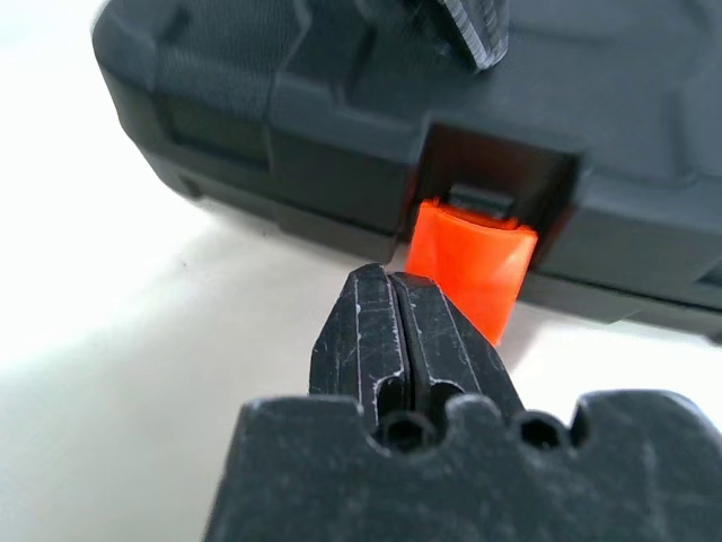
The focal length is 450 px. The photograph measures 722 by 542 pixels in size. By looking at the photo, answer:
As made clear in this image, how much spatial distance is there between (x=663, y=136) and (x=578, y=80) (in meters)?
0.023

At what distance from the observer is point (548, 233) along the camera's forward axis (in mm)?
104

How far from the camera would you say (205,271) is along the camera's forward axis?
144mm

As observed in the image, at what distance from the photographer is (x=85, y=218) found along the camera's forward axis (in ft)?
0.504

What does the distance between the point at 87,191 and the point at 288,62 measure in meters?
0.097

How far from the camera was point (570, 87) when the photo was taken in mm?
104

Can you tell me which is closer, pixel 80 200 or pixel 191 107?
pixel 191 107

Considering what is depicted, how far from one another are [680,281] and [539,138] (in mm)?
50

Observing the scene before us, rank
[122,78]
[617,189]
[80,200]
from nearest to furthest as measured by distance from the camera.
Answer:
1. [617,189]
2. [122,78]
3. [80,200]

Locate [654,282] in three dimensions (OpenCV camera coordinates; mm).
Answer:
(72, 3, 108)

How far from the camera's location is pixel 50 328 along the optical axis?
13.5 centimetres

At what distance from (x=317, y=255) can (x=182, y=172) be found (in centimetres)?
5.0

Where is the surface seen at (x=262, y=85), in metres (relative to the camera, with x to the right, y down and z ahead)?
(-0.022, -0.044, 0.107)

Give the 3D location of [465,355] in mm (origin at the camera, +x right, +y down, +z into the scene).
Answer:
(16, 13, 65)

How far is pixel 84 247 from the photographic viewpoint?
14.8 centimetres

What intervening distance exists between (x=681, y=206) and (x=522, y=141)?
0.035 m

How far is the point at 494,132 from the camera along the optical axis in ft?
0.320

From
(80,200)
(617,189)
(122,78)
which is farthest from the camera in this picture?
(80,200)

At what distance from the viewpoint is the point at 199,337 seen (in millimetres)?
134

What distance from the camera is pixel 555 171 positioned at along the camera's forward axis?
0.098 metres

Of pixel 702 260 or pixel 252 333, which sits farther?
pixel 252 333

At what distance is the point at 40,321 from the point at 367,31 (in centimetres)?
12.8
